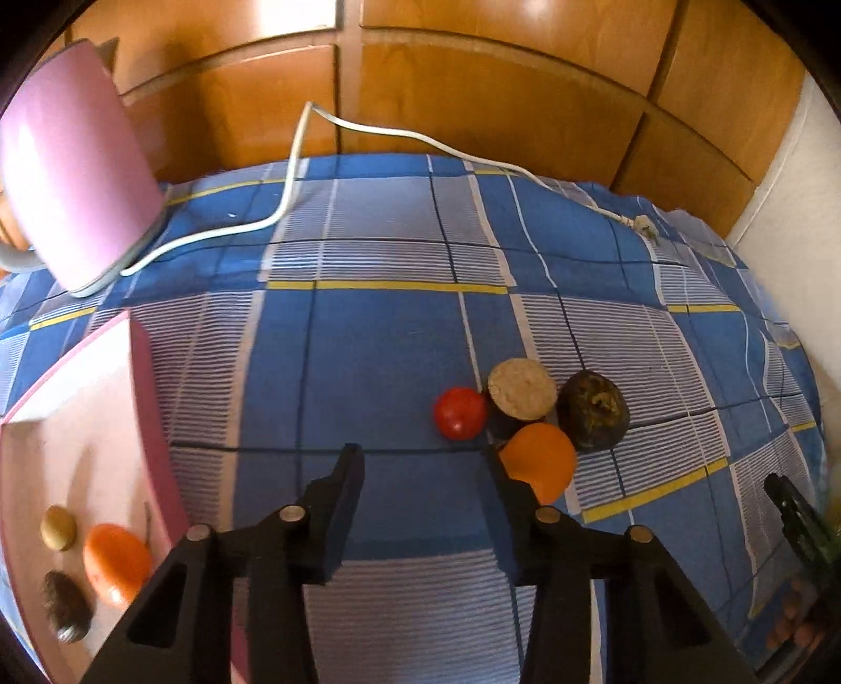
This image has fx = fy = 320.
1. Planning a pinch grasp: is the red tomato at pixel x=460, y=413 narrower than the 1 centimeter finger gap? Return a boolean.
False
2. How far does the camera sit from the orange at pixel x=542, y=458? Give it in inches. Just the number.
4.9
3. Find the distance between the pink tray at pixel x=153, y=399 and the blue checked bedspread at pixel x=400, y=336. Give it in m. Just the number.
0.154
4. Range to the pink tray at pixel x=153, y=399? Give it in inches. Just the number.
5.4
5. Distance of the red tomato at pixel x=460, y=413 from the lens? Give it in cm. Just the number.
14.8
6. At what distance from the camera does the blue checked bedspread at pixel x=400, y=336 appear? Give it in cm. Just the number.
18.9
